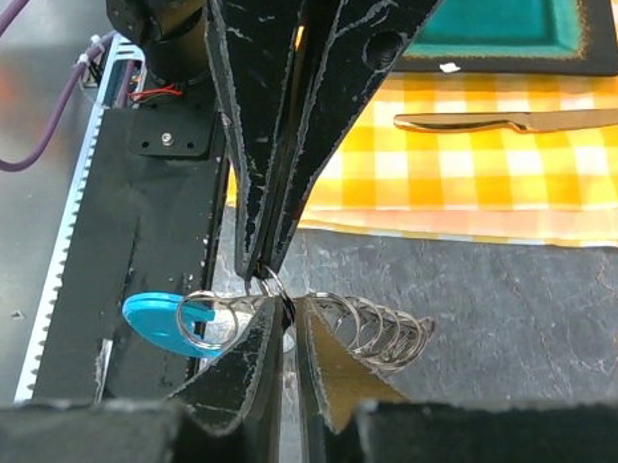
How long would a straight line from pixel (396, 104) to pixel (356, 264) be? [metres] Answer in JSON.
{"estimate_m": 0.148}

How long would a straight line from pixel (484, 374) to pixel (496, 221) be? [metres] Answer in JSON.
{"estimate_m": 0.116}

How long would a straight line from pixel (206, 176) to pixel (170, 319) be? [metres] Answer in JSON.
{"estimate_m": 0.254}

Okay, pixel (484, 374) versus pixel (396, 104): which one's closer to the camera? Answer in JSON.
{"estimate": "pixel (484, 374)"}

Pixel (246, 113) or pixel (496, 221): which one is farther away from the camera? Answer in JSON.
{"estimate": "pixel (496, 221)"}

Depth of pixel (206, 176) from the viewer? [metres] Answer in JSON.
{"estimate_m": 0.436}

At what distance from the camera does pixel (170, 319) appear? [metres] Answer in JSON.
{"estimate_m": 0.196}

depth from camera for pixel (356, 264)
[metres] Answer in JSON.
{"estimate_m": 0.399}

